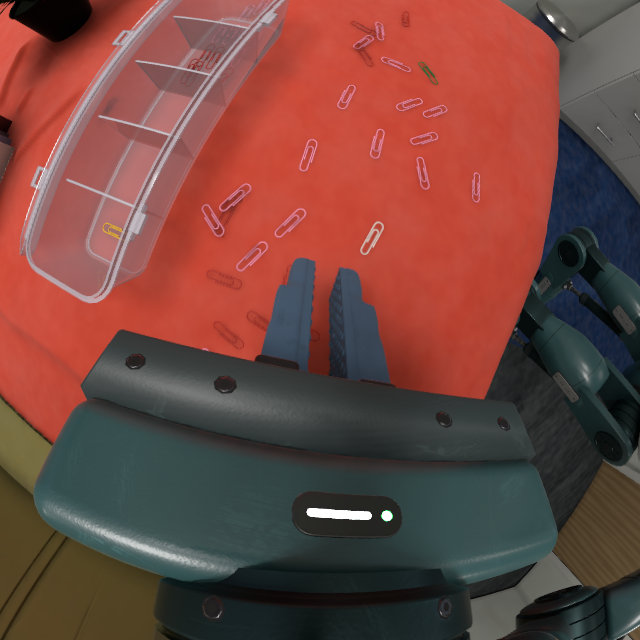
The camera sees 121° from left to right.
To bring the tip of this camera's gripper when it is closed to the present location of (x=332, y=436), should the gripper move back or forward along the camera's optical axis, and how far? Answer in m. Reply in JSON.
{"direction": "back", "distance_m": 0.096}

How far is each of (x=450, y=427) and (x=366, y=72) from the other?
26.5 cm

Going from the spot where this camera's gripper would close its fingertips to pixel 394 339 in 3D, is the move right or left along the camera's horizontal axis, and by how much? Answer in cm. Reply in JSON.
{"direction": "right", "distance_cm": 5.6}

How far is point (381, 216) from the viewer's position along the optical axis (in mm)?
212

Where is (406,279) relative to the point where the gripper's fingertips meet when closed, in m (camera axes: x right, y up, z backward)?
(0.064, 0.011, -0.070)

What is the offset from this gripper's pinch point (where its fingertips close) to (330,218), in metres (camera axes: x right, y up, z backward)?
(0.006, 0.053, -0.058)

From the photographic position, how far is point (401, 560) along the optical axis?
0.04m

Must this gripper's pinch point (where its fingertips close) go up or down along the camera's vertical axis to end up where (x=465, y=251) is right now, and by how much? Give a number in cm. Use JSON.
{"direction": "up", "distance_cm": 3.6}

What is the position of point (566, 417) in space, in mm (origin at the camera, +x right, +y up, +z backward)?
(1349, -534, -1211)

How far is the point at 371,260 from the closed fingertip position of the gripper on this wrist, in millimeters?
78

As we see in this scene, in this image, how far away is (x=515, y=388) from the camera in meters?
1.12

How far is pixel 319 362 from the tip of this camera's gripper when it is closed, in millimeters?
89

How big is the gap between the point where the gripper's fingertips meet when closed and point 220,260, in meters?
0.09

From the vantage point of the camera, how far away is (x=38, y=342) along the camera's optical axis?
0.18 metres

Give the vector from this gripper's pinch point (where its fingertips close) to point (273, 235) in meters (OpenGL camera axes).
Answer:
(-0.034, 0.040, -0.055)

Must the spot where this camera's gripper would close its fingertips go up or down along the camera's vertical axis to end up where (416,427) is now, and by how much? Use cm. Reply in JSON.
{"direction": "down", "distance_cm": 4.4}

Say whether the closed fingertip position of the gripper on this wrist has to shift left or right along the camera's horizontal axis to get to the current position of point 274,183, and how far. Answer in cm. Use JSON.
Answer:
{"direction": "left", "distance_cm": 3.4}

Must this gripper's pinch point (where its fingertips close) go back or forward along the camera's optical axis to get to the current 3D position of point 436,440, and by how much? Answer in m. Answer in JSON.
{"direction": "back", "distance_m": 0.091}

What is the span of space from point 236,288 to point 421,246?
142mm

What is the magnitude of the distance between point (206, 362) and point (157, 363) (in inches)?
0.43
